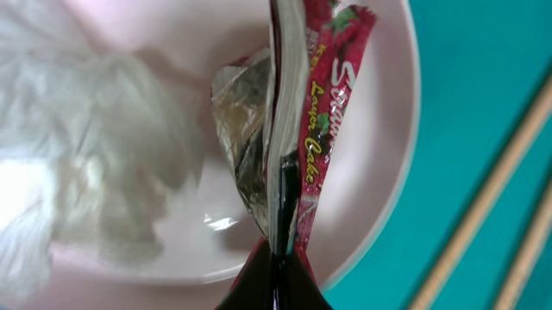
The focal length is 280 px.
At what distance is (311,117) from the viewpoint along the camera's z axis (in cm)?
9.0

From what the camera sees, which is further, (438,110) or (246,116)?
(438,110)

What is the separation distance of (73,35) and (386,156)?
0.132 meters

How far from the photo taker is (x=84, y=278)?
4.92 inches

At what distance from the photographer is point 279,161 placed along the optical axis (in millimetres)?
80

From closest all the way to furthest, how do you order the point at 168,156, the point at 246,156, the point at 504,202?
the point at 246,156 < the point at 168,156 < the point at 504,202

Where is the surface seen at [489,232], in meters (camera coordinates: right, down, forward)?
(0.112, 0.040, 0.145)

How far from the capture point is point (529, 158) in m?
0.133

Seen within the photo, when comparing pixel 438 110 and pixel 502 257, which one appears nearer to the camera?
pixel 438 110

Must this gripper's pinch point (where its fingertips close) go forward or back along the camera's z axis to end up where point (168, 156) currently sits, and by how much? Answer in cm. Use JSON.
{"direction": "forward", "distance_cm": 2.1}

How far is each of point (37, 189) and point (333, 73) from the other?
125mm

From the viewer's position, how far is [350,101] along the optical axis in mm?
119

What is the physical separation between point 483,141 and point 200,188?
131 millimetres

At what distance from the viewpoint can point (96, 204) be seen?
0.390ft

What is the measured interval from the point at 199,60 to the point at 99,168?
0.198 ft

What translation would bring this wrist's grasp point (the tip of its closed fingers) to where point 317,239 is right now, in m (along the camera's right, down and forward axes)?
(0.021, 0.008, 0.044)

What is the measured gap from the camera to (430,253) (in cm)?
14.6

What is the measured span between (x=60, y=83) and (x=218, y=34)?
61mm

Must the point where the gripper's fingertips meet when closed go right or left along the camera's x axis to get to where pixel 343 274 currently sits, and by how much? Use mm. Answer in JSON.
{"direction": "right", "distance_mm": 36}

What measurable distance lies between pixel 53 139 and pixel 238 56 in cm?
7.9

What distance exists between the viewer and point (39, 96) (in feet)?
0.339

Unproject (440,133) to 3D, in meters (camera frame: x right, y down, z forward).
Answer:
(0.074, -0.010, 0.126)

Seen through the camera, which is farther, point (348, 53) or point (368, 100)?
point (368, 100)

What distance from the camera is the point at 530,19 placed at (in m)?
0.113

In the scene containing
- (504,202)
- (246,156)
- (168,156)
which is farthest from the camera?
(504,202)

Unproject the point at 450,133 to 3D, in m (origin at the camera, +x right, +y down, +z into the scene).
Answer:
(0.079, -0.010, 0.126)

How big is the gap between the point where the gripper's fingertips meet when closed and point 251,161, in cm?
3.3
